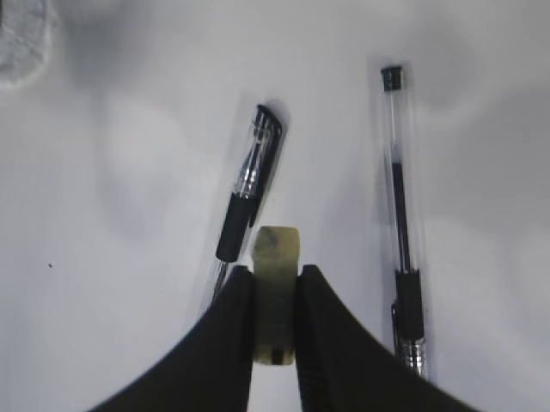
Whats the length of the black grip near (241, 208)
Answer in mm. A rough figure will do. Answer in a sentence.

My estimate is 29 millimetres.

